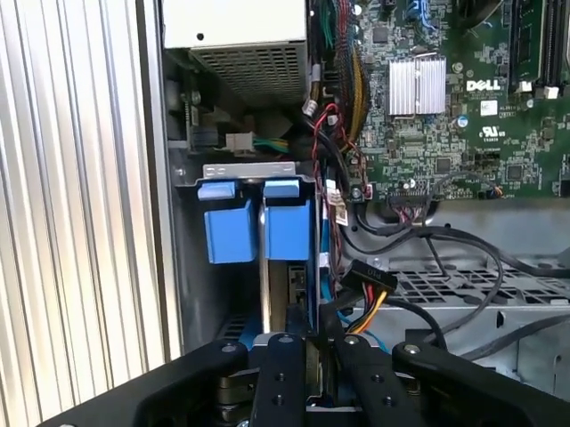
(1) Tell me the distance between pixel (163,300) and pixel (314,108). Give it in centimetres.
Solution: 19.4 centimetres
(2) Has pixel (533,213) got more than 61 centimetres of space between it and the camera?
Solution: no
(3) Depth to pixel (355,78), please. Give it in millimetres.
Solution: 224 millimetres
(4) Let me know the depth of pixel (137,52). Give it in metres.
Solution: 0.323 metres
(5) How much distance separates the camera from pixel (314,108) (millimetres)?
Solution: 287 millimetres
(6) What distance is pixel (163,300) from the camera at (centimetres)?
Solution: 16.8 centimetres
